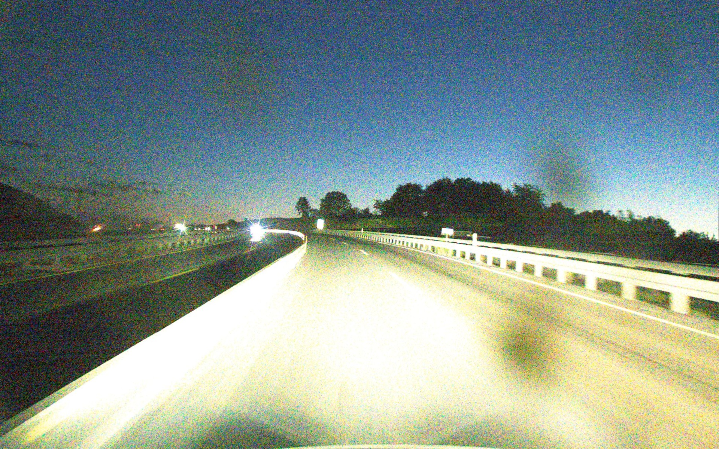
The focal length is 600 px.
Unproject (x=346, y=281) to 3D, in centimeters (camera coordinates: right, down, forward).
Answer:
(-49, 154, 1603)

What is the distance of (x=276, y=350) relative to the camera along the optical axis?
24.1 ft

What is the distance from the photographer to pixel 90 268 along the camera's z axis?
1981 cm

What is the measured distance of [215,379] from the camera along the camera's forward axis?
5.94m

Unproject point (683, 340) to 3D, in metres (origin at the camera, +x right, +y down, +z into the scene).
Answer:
(4.31, 1.55, 8.18)

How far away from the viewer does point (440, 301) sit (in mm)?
12207

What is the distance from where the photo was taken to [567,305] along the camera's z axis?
463 inches

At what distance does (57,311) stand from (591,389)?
857cm

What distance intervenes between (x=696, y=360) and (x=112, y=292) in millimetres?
11143

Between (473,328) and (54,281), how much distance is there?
453 inches

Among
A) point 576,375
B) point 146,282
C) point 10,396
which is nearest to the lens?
point 10,396

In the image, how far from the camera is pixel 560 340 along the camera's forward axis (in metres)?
8.26

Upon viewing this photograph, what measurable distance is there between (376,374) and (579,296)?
27.5 feet

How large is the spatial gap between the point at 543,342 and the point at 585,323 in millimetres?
2001

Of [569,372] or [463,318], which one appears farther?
[463,318]

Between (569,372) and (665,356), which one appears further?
(665,356)

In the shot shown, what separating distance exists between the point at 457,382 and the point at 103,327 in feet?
17.5

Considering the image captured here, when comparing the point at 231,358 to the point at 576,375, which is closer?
the point at 576,375

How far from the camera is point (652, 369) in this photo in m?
6.49

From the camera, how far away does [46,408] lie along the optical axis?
3.25m

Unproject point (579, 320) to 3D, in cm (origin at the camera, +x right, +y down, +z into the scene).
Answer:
(348, 155, 981)

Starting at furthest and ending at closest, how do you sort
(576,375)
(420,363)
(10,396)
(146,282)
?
(146,282) → (420,363) → (576,375) → (10,396)

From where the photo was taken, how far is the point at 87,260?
21.2 metres
